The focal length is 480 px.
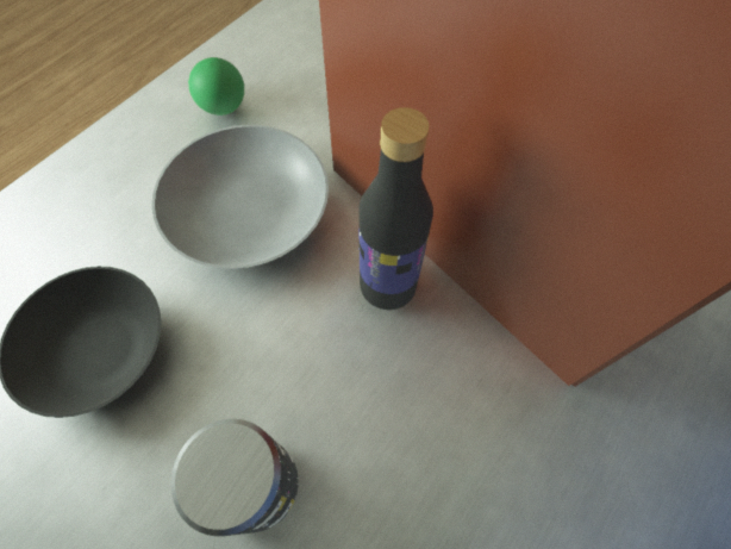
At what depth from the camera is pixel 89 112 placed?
145.1 cm

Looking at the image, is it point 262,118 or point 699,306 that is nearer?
point 699,306

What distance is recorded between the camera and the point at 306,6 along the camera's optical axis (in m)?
0.715

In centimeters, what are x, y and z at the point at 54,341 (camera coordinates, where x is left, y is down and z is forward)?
(30.6, 6.5, 47.4)

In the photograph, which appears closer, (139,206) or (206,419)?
(206,419)

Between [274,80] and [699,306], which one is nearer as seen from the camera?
[699,306]

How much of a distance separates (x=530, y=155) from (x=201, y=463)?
30.0 centimetres

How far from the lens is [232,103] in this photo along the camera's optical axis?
58.5cm

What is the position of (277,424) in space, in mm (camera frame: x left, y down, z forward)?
(81, 138, 447)

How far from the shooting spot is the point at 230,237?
0.532 meters

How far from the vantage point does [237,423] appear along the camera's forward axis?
341 mm

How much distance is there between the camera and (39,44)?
5.198ft

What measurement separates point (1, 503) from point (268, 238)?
0.334 metres

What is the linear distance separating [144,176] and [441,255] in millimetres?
361

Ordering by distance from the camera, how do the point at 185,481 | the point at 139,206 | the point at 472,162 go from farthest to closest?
the point at 139,206 > the point at 472,162 > the point at 185,481

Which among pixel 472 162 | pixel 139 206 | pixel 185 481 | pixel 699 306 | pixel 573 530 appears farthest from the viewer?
pixel 139 206

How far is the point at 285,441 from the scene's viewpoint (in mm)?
440

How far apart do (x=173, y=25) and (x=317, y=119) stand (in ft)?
4.385

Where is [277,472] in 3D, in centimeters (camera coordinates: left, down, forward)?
(5.9, 13.4, 32.9)

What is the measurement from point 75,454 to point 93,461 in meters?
0.019

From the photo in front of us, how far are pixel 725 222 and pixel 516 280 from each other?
18.8 cm

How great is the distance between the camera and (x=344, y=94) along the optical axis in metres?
0.449

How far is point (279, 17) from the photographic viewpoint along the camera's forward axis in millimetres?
704
